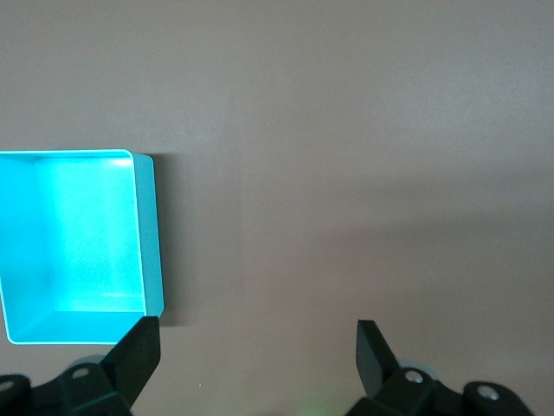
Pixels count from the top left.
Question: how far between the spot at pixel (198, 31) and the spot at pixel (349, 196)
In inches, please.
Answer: 15.1

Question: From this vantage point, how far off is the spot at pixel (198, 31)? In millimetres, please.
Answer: 565

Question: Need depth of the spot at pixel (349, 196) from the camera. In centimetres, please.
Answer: 60.5

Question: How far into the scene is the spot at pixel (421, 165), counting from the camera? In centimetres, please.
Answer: 59.4

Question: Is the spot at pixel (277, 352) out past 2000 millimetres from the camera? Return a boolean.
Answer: false

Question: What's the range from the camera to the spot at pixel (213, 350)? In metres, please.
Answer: 0.660

